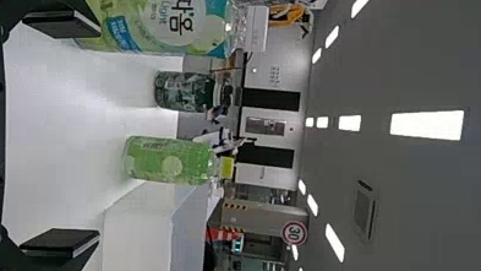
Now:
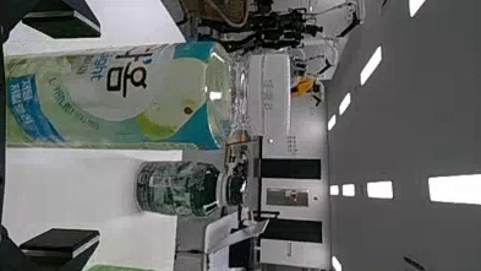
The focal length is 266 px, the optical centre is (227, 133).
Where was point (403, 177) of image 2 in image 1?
[370, 111]
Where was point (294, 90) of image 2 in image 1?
[283, 18]
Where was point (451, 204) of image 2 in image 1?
[405, 137]
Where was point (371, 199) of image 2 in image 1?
[340, 131]
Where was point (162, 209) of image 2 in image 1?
[173, 105]
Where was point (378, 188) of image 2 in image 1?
[348, 121]
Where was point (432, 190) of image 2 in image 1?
[393, 124]
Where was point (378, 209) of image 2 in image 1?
[345, 139]
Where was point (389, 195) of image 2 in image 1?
[357, 128]
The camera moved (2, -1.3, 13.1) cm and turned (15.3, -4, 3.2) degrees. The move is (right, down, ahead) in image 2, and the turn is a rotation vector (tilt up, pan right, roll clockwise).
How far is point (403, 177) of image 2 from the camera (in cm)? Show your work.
Same point in image 1: (370, 111)
Lens distortion: small
Corrected for the turn = (370, 111) rotated by (-15.3, 4, -3.2) degrees = (397, 174)
Parallax in x = 397 - 403 = -6 px, too small to triangulate
Depth by eye ≈ 378.3 cm
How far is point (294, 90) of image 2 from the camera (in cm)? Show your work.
Same point in image 1: (283, 18)
Lens distortion: small
Corrected for the turn = (283, 18) rotated by (-15.3, 4, -3.2) degrees = (294, 91)
Parallax in y = 91 - 90 = 1 px, too small to triangulate
Depth by eye ≈ 577.2 cm
